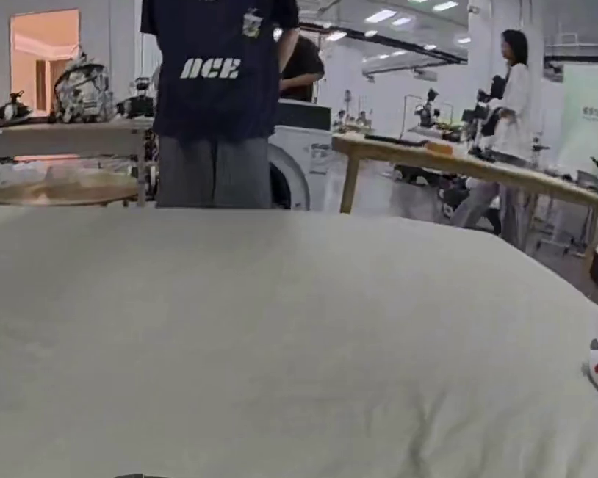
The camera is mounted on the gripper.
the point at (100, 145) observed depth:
1.50 metres.
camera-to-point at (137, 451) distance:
0.26 metres.
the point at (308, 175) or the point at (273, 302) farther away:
The point at (308, 175).
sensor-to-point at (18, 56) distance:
5.13 metres.
